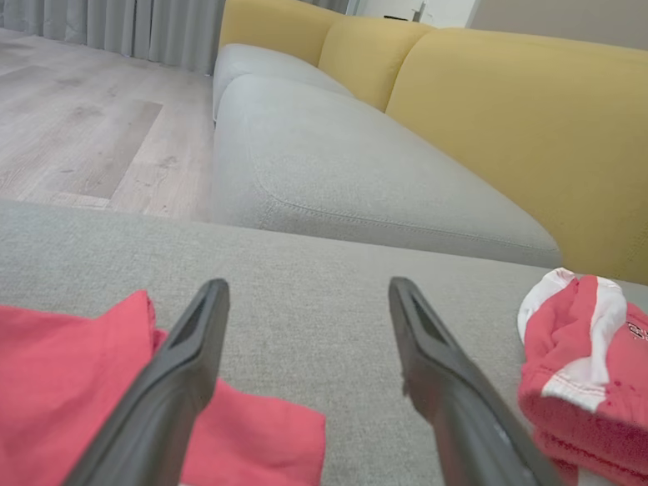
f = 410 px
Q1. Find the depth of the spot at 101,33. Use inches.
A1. 114.6

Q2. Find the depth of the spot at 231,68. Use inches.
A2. 64.6

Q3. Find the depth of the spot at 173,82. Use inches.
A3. 100.7

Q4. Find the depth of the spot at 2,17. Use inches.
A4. 106.5

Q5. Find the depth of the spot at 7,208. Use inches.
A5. 10.8

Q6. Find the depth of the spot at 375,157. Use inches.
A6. 28.5

